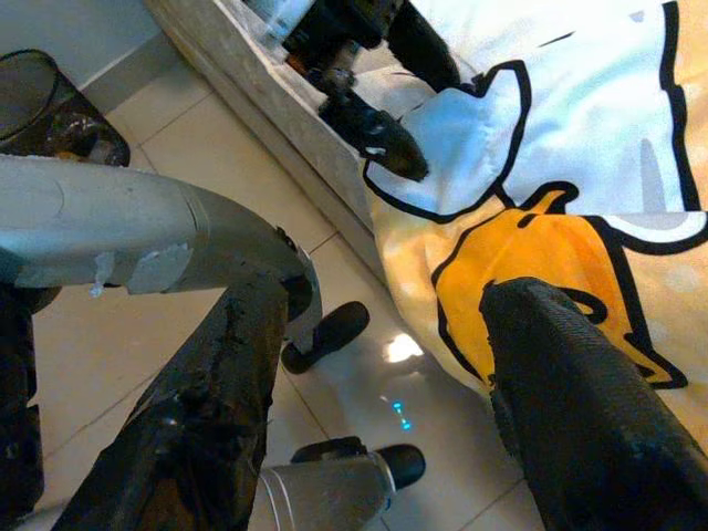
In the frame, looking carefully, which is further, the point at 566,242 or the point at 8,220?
the point at 8,220

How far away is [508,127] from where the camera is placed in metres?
0.25

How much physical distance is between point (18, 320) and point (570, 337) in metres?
0.31

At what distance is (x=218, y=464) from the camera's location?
6.4 cm

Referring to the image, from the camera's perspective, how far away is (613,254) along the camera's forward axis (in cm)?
19.2

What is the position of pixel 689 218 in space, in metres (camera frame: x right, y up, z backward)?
(0.140, 0.019, -0.187)

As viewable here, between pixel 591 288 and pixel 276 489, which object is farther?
pixel 276 489

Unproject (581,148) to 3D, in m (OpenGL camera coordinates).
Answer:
(0.123, 0.062, -0.242)

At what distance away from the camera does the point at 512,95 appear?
0.25m

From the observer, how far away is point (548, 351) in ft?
0.25

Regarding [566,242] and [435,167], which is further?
[435,167]

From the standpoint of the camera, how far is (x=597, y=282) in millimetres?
195

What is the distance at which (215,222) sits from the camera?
1.179ft

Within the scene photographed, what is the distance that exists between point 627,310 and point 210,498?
187mm

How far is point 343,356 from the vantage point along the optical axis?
0.82m

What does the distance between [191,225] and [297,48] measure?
6.87 inches

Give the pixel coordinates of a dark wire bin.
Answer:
[49,104]
